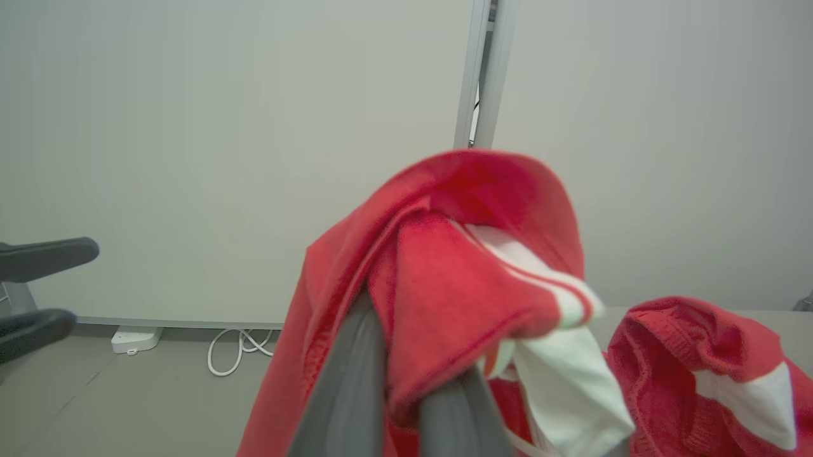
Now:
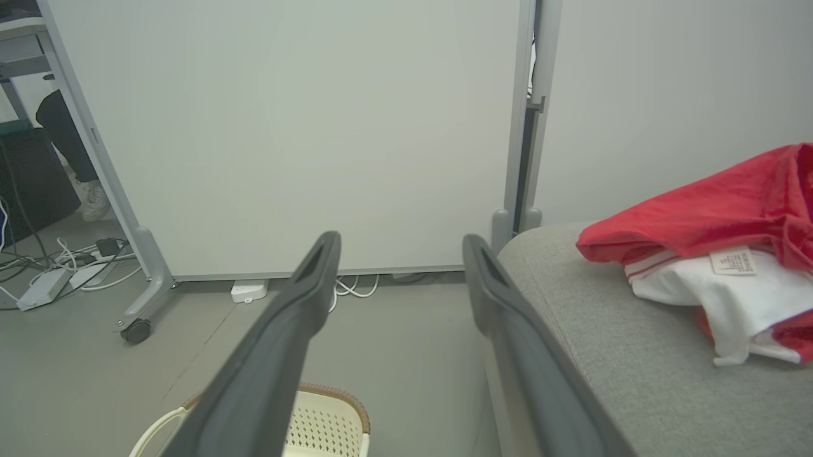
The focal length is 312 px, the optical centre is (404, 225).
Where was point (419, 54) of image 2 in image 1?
[356, 99]
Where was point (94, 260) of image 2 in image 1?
out of view
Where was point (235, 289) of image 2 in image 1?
[117, 337]
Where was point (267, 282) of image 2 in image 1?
[159, 330]
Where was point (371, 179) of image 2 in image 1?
[293, 225]
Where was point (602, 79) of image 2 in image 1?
[540, 149]
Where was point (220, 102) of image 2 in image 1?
[116, 118]
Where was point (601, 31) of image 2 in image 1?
[542, 103]
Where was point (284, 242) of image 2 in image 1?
[182, 286]
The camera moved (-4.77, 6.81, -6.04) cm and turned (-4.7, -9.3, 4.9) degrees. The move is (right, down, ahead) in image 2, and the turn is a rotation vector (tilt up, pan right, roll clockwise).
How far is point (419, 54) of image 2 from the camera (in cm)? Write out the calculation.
Same point in image 1: (356, 99)
Lens distortion: small
Without the rotation = (356, 99) rotated by (4.7, 9.3, -4.9) degrees = (394, 73)
Shift in x = 394 - 419 = -25 px
Pixels from centre = 394 - 404 = -10 px
Depth = (focal length × move right - pixels from centre × move ahead) / shift = (312 × (-4.77) - (-10) × (-6.04)) / (-25) = (-1488.24 - 60.4) / (-25) = -1548.64 / (-25) = 61.9 cm
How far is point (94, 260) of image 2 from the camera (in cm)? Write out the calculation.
Same point in image 1: out of view, so can't triangulate
Estimated depth ≈ 110.8 cm
